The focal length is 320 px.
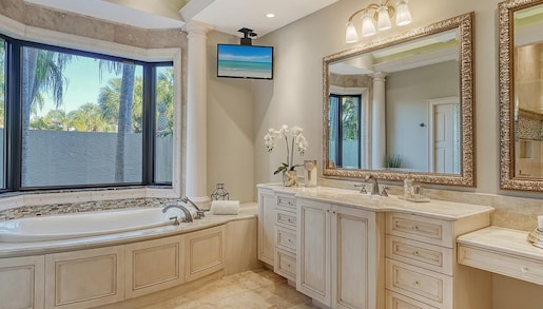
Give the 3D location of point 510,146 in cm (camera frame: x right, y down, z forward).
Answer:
(150, -5, 198)

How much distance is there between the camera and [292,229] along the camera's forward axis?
2990mm

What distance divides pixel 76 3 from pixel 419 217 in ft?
12.0

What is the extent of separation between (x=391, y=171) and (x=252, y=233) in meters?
1.63

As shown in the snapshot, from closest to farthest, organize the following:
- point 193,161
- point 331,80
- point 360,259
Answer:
point 360,259 → point 331,80 → point 193,161

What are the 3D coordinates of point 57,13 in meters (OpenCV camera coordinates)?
(-2.27, -1.50, 3.45)

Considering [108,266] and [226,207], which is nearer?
[108,266]

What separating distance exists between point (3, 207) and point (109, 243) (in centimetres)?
141

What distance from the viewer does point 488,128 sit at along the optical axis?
82.5 inches

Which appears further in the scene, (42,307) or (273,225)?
(273,225)

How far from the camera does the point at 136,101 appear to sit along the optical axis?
410 centimetres

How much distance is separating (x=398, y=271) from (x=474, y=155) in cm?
95

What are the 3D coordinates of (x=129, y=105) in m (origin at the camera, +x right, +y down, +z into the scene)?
(-1.77, -0.61, 4.05)

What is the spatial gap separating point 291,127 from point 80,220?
2.46 metres

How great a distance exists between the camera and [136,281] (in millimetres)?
2651

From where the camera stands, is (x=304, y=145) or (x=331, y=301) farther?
(x=304, y=145)

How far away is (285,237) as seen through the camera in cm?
307

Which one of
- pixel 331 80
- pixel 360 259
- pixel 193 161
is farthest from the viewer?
pixel 193 161

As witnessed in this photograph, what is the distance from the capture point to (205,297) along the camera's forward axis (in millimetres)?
2849

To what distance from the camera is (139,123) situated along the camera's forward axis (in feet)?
13.5

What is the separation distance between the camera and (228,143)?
4177mm

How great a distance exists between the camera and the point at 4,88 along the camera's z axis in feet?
10.7

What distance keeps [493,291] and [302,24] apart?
2977 millimetres
